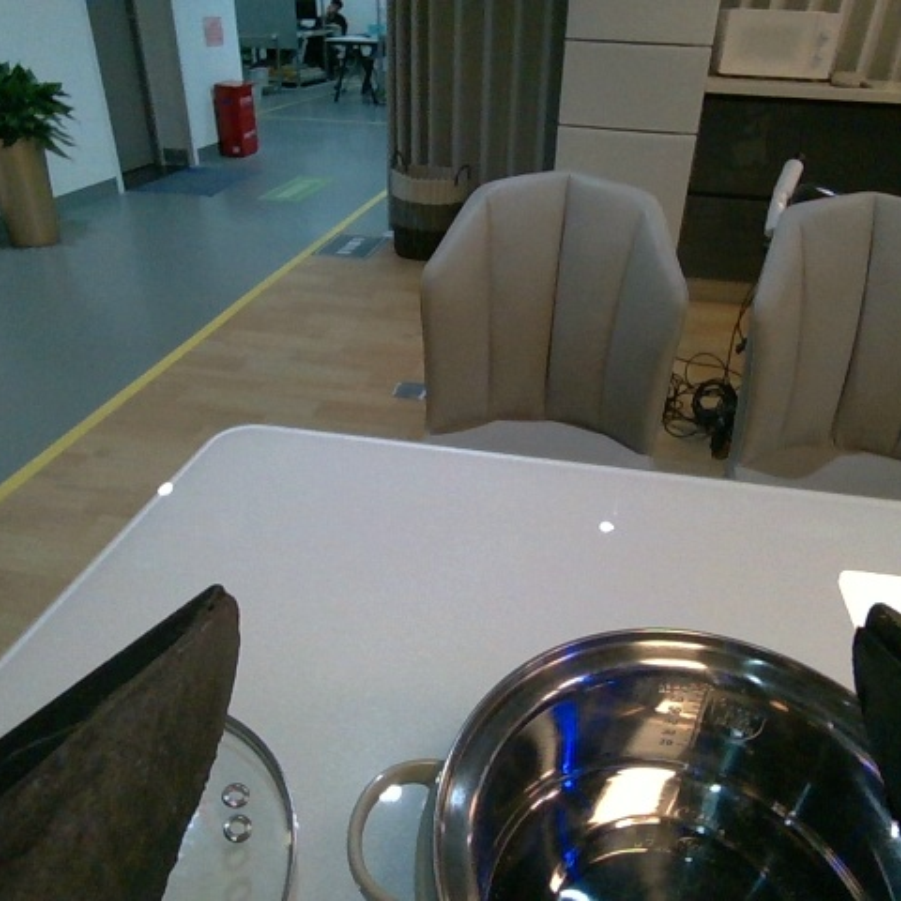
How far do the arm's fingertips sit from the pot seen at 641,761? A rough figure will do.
Approximately 34 cm.
